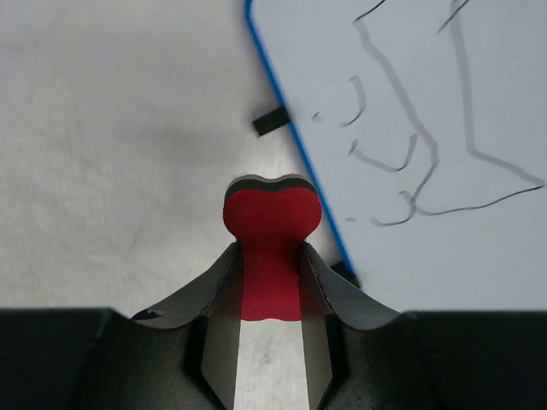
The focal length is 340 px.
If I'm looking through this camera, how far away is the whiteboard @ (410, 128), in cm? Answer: About 28.9 cm
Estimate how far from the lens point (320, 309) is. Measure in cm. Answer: About 7.8 cm
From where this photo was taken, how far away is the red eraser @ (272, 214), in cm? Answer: About 13.2 cm
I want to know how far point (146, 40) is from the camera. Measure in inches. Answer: About 9.4 in
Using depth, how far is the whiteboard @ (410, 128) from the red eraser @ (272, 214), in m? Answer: About 0.209 m
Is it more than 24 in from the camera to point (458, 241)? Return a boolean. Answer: False
